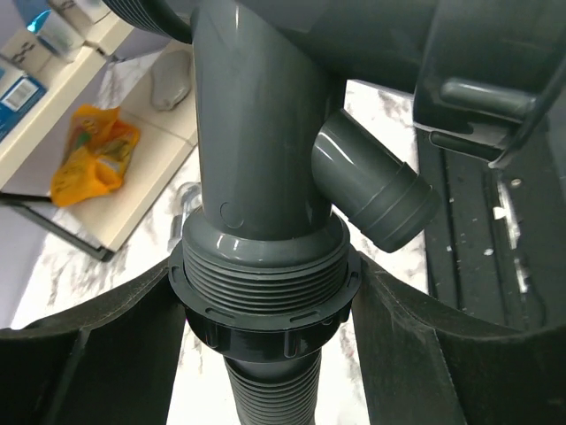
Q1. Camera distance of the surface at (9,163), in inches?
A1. 16.7 inches

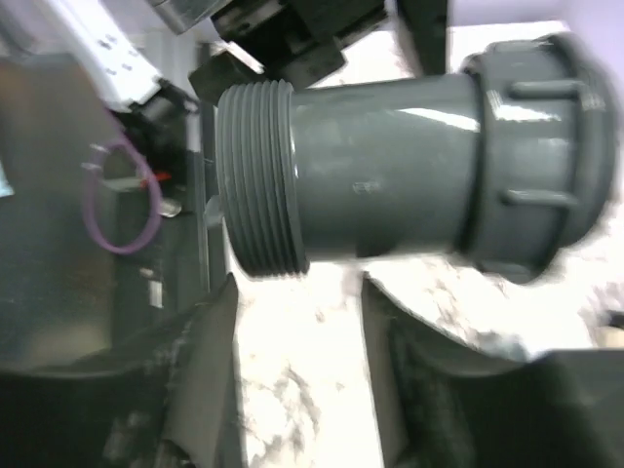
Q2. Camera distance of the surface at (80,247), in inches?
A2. 21.0 inches

